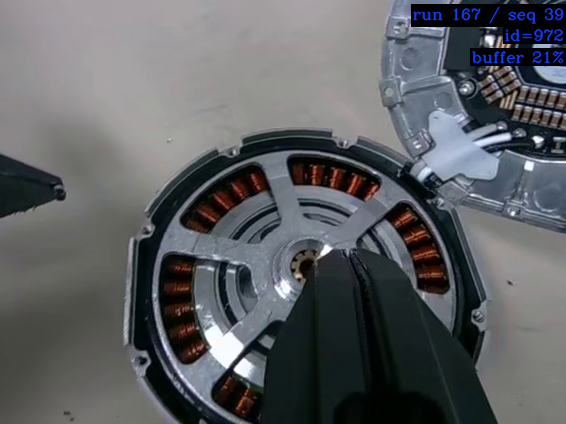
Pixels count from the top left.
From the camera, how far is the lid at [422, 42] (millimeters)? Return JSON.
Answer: {"answer_mm": 115}
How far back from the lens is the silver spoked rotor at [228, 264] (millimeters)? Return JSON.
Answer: {"answer_mm": 114}
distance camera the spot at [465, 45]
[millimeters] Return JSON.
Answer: {"answer_mm": 111}
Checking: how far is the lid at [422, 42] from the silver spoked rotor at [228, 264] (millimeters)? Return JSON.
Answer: {"answer_mm": 79}
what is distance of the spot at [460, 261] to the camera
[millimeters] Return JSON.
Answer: {"answer_mm": 115}
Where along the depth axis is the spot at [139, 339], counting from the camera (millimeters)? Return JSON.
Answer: {"answer_mm": 102}
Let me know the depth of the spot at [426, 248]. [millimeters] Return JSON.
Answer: {"answer_mm": 120}
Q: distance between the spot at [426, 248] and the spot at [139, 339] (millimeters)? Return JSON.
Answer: {"answer_mm": 79}
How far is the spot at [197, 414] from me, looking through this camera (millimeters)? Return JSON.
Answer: {"answer_mm": 96}
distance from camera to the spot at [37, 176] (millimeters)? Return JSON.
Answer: {"answer_mm": 114}
